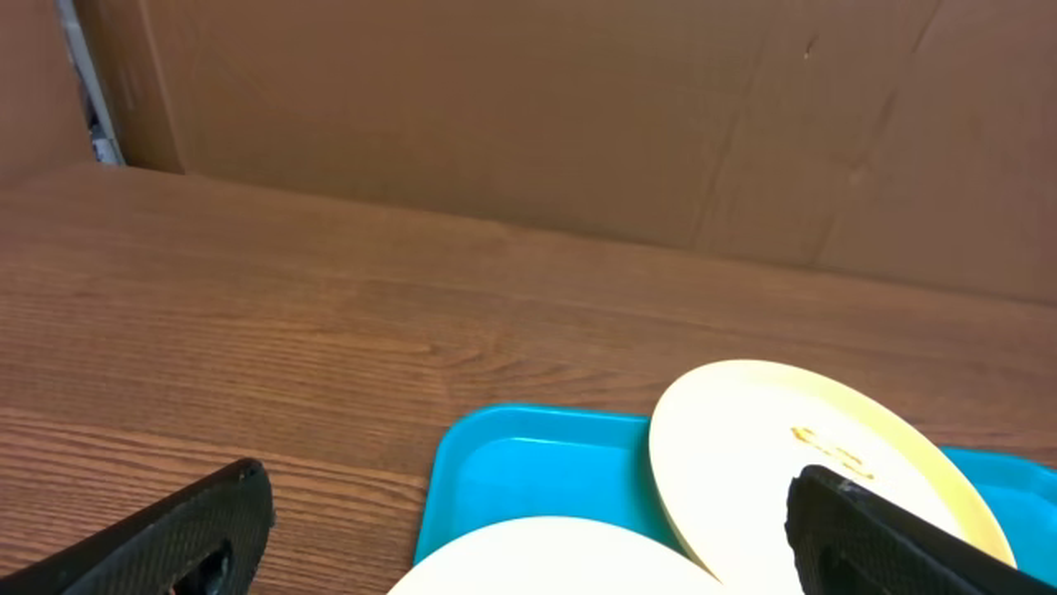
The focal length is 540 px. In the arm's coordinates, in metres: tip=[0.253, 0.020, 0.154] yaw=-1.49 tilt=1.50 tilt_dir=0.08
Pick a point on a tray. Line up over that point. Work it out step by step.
Tray: at (534, 460)
Spot straight below the gripper: below the picture
Error right in the picture ≈ 0.025 m
Error up in the picture ≈ 0.160 m
Picture right, in the arm's axes = (cos(yaw), sin(yaw)) = (cos(-1.49), sin(-1.49)) = (0.081, -0.997)
Picture up, in the arm's axes = (-sin(yaw), cos(yaw)) = (0.997, 0.081)
Move = error right × picture right + error up × picture up = 0.025 × (0.081, -0.997) + 0.160 × (0.997, 0.081) = (0.162, -0.012) m
New position = tip + move = (0.253, 0.020) + (0.162, -0.012) = (0.415, 0.008) m
Length of the move = √(0.162² + (-0.012)²) = 0.162 m
Lined up already (within 0.02 m)? 0.162 ≥ 0.02, so no
